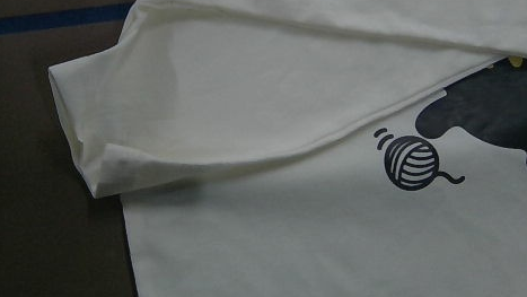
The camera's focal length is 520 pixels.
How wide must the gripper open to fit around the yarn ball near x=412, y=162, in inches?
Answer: 1.2 in
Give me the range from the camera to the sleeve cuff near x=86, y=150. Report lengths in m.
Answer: 0.289 m
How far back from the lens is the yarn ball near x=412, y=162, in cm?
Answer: 29.9 cm
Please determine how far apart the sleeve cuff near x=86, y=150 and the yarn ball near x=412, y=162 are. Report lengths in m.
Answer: 0.182 m
